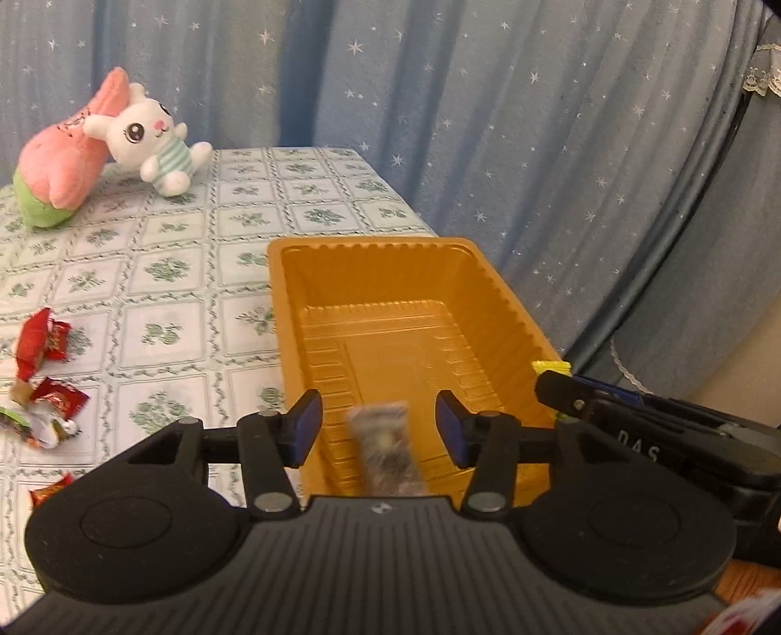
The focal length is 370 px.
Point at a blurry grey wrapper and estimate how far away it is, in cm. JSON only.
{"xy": [385, 449], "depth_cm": 23.6}
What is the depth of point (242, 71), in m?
0.534
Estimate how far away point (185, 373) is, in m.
0.266
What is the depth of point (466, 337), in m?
0.362
